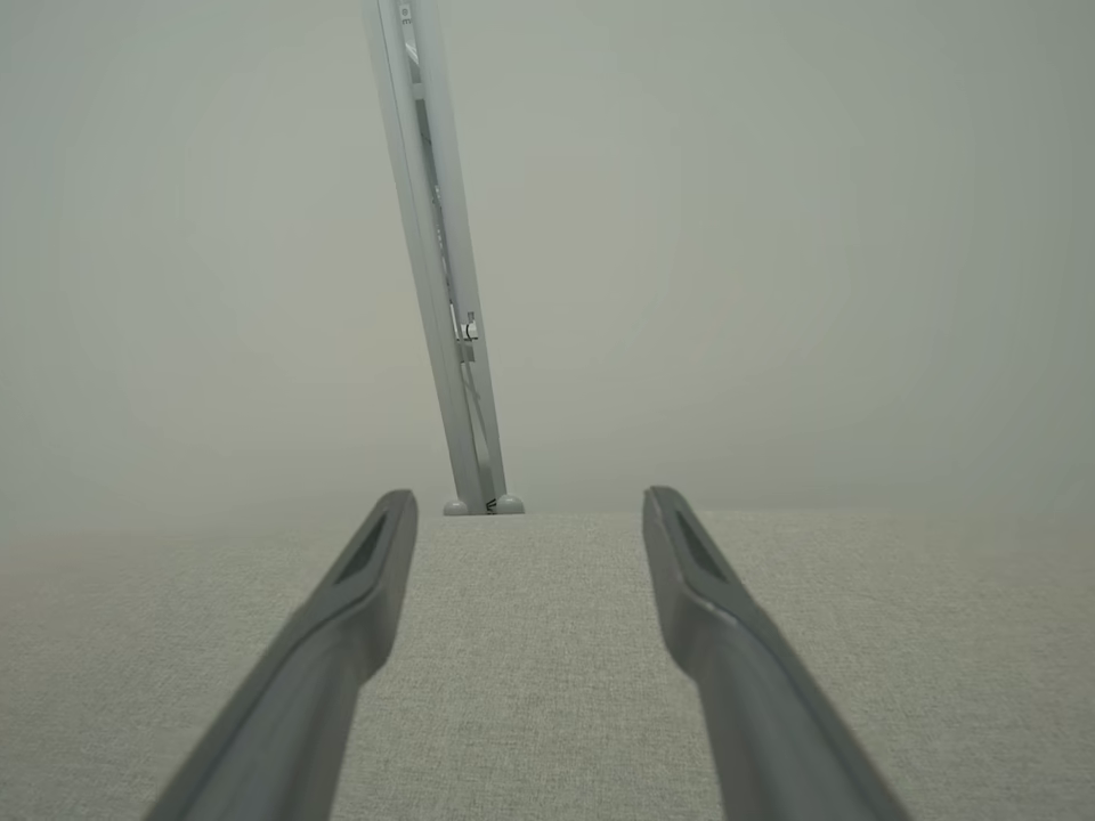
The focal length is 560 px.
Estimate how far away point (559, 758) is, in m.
0.236
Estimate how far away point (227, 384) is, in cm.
75.8
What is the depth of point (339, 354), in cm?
71.0
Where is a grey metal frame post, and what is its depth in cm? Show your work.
Pixel: (434, 201)
Opposite edges: (410, 261), (471, 251)
Apparent size = √((471 − 410)² + (261 − 251)²) = 62 px
True size ≈ 7.2 cm
Depth = focal length × true size / apparent size = 560 × 7.2 / 62 = 65.0 cm
